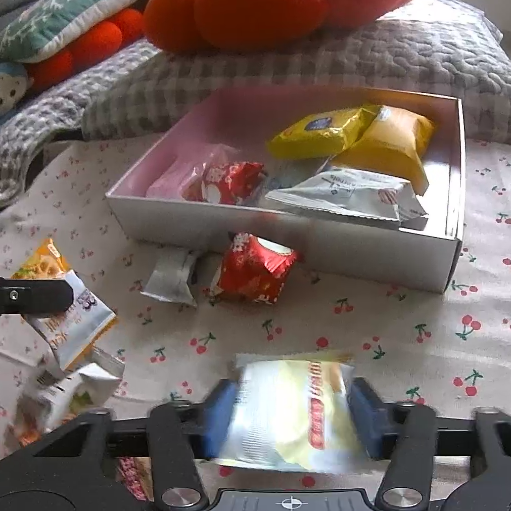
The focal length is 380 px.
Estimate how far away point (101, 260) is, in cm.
28.9
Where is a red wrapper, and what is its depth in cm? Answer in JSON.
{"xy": [256, 265], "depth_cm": 19.5}
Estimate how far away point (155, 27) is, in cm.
34.6
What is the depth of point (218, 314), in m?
0.231
